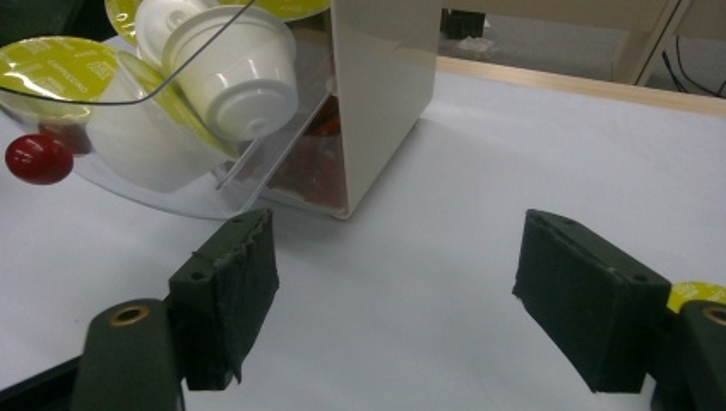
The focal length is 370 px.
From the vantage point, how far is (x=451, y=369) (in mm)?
186

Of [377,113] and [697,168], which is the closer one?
[377,113]

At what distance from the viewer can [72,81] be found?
149mm

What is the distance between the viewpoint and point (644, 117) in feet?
1.094

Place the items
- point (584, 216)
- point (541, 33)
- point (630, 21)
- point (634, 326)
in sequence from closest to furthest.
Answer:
point (634, 326) → point (584, 216) → point (630, 21) → point (541, 33)

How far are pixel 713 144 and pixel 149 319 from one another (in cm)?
40.8

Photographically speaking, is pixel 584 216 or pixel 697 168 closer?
pixel 584 216

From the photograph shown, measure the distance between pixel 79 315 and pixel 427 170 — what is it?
0.246 m

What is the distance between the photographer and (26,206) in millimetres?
283

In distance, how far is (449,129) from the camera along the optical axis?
329 mm

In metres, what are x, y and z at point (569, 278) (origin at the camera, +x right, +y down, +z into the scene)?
(0.044, 0.015, 0.078)

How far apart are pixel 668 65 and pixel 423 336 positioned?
6.992 ft

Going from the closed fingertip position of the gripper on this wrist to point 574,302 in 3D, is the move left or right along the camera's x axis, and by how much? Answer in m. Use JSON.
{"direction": "right", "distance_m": 0.035}

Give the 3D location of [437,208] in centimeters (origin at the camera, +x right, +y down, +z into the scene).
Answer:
(5.3, 0.2, 26.3)

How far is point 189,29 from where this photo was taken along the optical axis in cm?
13.2

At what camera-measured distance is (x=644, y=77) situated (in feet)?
4.576

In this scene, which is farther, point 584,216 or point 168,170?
point 584,216

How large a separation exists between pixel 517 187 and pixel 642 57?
60.11 inches

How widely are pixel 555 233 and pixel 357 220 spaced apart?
0.590 ft

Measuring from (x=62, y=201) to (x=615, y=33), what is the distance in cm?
257.5

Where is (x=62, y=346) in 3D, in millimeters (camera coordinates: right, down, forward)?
(-164, 77, 202)

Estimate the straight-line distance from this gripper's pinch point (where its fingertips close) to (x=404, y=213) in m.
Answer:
0.149

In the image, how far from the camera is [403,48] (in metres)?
0.228

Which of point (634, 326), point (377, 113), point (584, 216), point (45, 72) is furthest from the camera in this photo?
point (584, 216)

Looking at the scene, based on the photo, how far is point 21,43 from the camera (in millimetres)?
152

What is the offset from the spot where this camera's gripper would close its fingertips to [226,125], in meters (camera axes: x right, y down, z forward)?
(-0.060, -0.036, 0.027)

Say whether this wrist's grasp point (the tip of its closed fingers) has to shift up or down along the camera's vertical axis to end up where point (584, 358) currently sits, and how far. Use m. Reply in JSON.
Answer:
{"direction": "down", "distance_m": 0.024}
